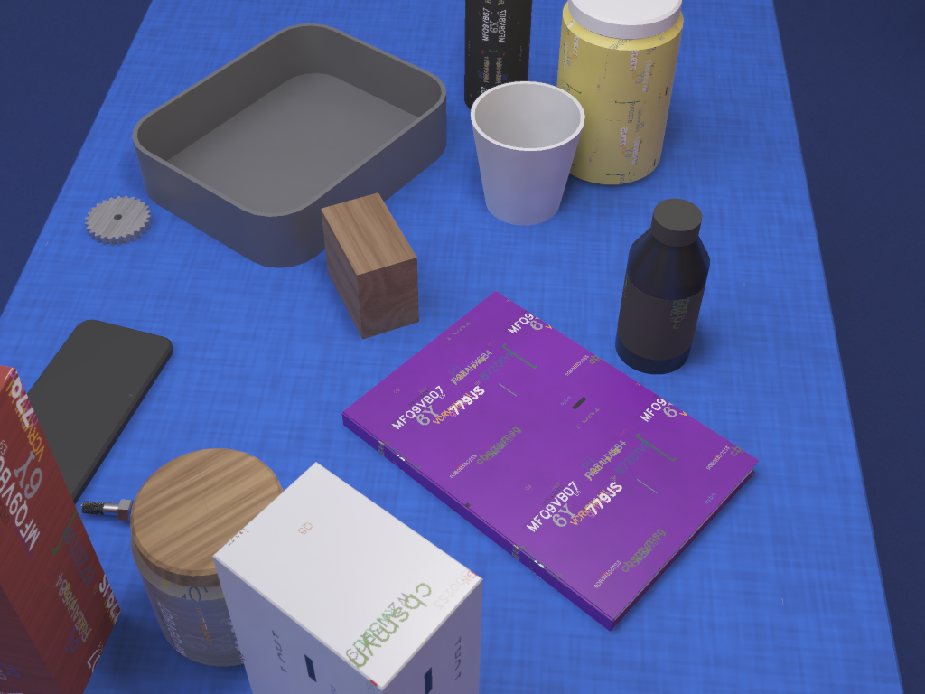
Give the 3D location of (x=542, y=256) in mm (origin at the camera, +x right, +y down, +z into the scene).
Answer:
(60, -68, 853)

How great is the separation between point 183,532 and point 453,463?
7.52 inches

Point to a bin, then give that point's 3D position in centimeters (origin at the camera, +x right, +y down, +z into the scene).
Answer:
[290, 140], at (-14.1, -16.9, 93.9)

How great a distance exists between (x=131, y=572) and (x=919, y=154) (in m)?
1.801

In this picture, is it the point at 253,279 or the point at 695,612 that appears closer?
the point at 695,612

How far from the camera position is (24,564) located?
533 millimetres

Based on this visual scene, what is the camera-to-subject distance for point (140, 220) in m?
0.867

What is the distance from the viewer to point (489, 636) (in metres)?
0.646

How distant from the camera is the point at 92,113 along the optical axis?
2.144 meters

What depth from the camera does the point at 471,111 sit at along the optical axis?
83.7cm

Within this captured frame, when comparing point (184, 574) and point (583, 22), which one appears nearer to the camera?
point (184, 574)

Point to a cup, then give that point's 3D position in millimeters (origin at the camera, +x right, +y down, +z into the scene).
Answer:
(526, 172), at (46, -126, 826)

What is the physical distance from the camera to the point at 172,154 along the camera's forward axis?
3.025 feet

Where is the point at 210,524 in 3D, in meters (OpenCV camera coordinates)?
(-0.127, 0.090, 0.579)

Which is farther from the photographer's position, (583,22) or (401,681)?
(583,22)

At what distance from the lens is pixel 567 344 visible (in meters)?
0.777

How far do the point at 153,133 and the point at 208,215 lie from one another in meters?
0.099

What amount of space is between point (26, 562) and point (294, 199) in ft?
1.384

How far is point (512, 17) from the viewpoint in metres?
0.889
